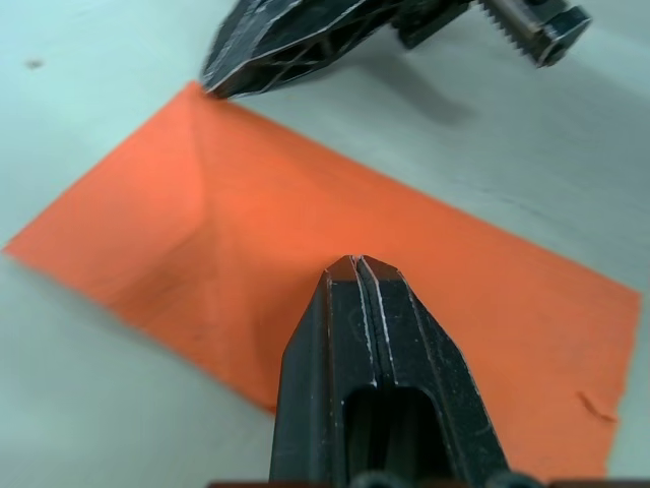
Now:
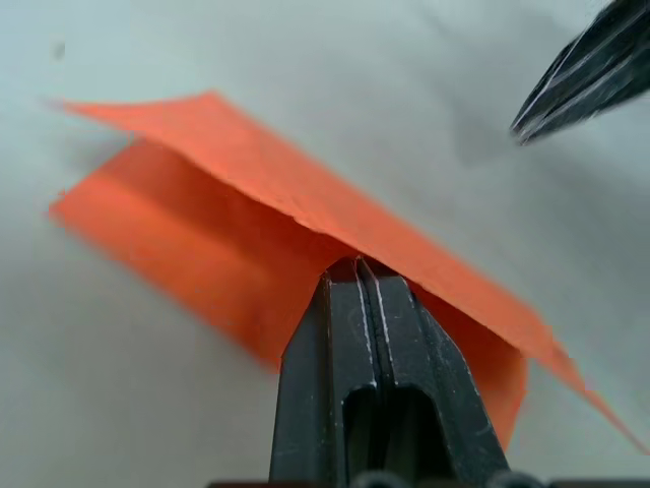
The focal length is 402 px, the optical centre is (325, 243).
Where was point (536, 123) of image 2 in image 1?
moved
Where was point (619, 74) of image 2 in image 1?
out of view
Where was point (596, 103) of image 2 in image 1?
out of view
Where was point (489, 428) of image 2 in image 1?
on the gripper
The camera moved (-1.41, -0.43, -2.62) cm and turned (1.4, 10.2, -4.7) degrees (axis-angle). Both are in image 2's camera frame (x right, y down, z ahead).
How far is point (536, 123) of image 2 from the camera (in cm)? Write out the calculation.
Same point in image 1: it moved, so can't triangulate
Depth ≈ 14.3 cm
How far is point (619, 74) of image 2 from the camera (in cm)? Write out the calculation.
Same point in image 1: out of view, so can't triangulate
Depth ≈ 13.3 cm
